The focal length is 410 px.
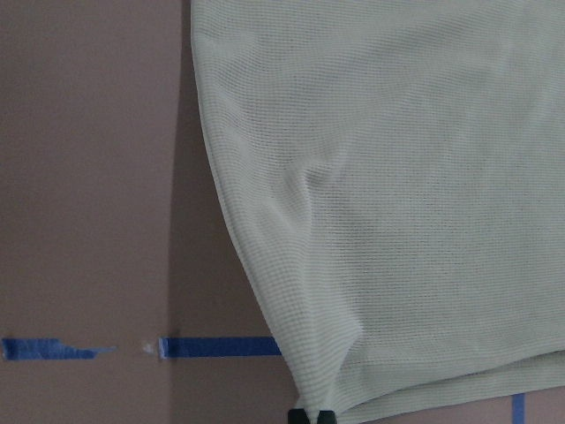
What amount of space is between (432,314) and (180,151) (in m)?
0.174

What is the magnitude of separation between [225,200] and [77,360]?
0.350 ft

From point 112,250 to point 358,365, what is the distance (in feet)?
0.480

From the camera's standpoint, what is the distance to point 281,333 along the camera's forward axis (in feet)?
0.527

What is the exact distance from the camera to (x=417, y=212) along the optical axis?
0.817 feet

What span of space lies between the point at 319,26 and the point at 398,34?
0.052 meters

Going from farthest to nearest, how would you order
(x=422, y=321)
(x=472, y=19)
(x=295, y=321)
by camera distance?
(x=472, y=19) → (x=422, y=321) → (x=295, y=321)

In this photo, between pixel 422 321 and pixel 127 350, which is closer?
pixel 127 350

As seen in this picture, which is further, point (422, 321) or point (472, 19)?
point (472, 19)

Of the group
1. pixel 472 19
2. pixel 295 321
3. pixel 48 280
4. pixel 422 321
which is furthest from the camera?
pixel 472 19

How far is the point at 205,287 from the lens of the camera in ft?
0.711

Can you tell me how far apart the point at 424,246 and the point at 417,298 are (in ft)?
0.103

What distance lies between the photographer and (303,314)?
16.3 centimetres

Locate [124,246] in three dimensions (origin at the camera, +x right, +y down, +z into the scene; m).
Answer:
(-0.081, 0.016, 0.209)

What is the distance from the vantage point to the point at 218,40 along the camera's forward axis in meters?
0.225

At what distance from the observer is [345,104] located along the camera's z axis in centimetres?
24.2

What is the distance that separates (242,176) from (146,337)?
95 millimetres

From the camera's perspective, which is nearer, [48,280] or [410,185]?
[48,280]

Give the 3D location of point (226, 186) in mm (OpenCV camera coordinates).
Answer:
(-28, -13, 200)

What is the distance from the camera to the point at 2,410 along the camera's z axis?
0.190 m

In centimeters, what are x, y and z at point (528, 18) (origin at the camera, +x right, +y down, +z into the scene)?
(17.1, -13.6, 28.4)

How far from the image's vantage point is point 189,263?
0.708 feet

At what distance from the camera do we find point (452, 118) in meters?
0.261
